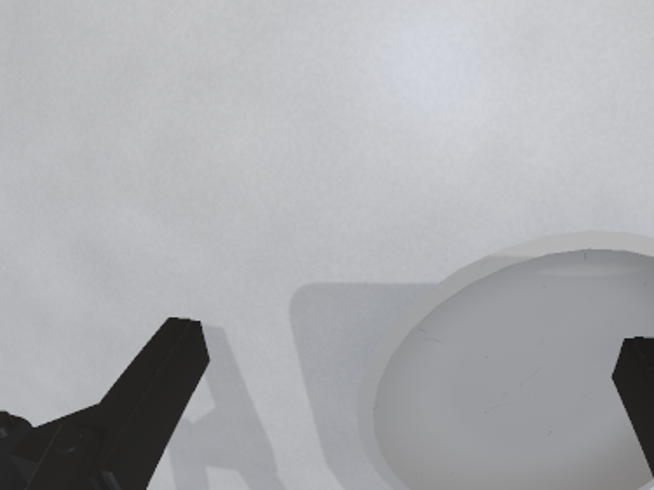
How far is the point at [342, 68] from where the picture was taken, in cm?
7.3 cm
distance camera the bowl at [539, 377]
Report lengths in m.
0.088 m
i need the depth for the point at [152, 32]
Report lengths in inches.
3.0 in
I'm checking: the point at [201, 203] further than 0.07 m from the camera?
yes
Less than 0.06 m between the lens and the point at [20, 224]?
no
